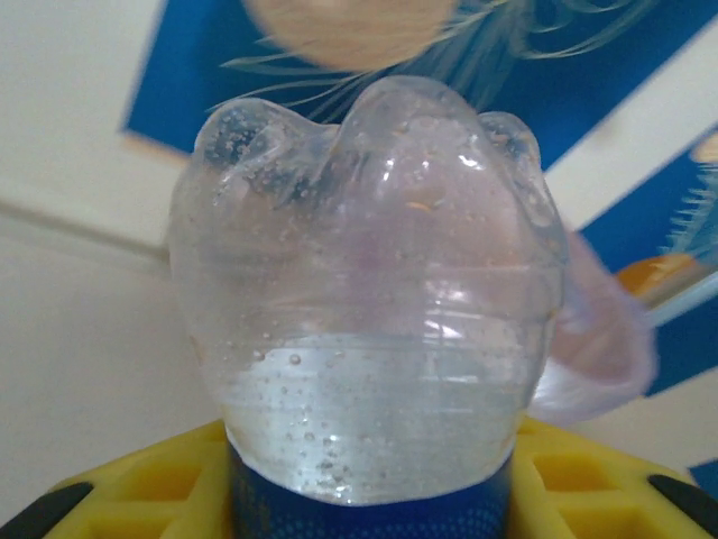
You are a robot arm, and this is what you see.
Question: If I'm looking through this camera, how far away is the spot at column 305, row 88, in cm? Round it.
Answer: The spot at column 305, row 88 lies at roughly 40 centimetres from the camera.

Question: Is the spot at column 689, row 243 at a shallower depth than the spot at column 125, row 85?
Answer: Nope.

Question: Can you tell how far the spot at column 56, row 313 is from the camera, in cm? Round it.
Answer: Along the camera's viewing axis, the spot at column 56, row 313 is 40 centimetres out.

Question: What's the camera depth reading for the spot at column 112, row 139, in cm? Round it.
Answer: The depth at the spot at column 112, row 139 is 41 centimetres.

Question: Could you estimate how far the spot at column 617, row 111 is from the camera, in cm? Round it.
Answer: From where the picture was taken, the spot at column 617, row 111 is about 46 centimetres away.

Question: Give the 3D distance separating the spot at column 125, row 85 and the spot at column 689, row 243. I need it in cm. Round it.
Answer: The vector from the spot at column 125, row 85 to the spot at column 689, row 243 has a length of 75 centimetres.

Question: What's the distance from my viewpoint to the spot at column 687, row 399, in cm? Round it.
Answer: The spot at column 687, row 399 lies at roughly 68 centimetres from the camera.

